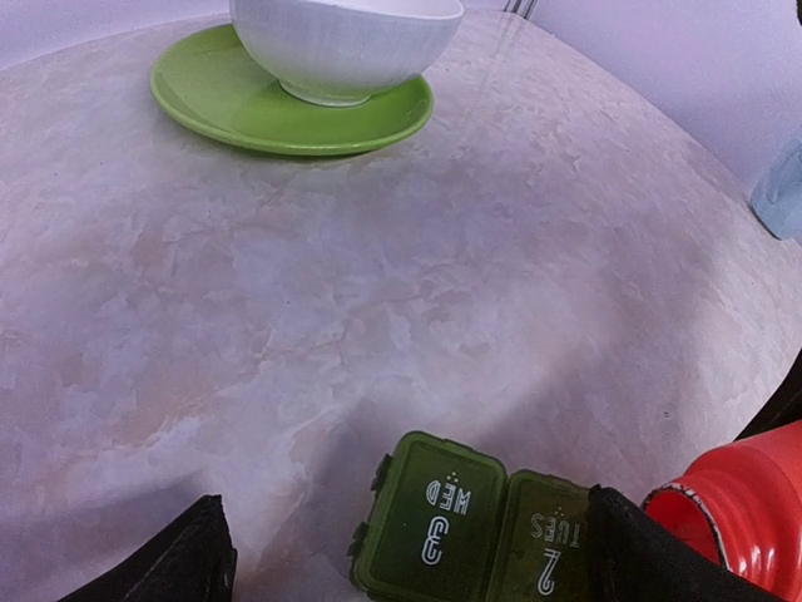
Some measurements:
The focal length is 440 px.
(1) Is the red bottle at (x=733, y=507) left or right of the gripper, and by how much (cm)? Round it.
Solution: Right: 7 cm
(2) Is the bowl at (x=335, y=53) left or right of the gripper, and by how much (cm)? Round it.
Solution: Left: 3 cm
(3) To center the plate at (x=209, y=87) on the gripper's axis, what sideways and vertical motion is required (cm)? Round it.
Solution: Left: 10 cm, then up: 10 cm
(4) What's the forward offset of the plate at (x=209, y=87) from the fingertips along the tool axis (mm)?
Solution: Roughly 160 mm
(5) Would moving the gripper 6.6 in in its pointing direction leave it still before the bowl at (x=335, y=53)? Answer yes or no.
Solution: No
